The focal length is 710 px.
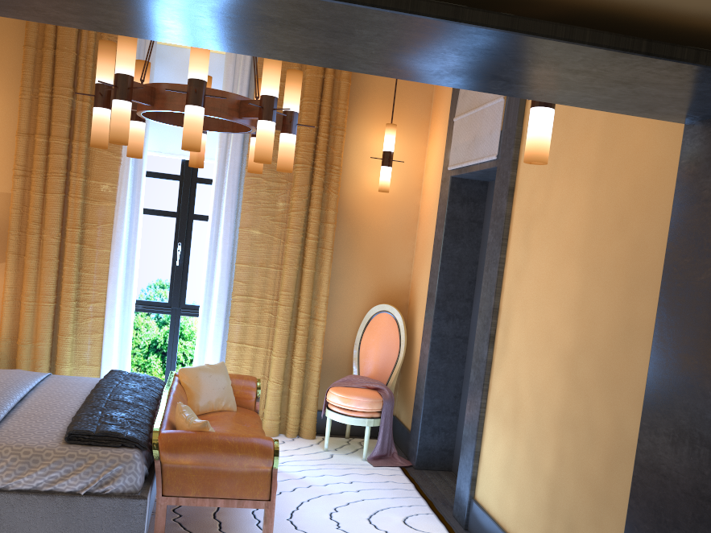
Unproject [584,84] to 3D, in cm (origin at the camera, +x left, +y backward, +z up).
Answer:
(-62, -195, 49)

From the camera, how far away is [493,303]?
4.14m

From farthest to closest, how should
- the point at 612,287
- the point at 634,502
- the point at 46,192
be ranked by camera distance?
1. the point at 46,192
2. the point at 612,287
3. the point at 634,502

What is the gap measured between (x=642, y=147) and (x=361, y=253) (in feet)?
10.5

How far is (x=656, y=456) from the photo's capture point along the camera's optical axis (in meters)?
2.25

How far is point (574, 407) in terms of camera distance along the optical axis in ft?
10.5

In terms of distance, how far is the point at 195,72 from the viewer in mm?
3232

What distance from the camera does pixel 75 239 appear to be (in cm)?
525

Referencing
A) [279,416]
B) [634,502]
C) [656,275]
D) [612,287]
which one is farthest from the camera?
[279,416]

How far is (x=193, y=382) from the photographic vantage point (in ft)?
15.0

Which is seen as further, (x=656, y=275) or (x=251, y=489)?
(x=251, y=489)

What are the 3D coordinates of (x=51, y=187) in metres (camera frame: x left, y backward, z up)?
(2.22, -5.19, 0.57)

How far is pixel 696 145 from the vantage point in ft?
7.38

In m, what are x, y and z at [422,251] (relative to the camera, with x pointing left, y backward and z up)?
(-0.54, -5.77, 0.12)

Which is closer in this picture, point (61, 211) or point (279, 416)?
point (61, 211)

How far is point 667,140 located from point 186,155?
13.0 ft

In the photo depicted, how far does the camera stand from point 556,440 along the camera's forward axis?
3.32 metres

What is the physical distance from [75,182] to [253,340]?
5.84 ft

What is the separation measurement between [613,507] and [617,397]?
436 mm

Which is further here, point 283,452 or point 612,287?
point 283,452

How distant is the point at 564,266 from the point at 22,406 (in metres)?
2.90

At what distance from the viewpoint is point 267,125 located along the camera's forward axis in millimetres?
3444

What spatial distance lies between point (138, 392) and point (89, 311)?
1495 mm
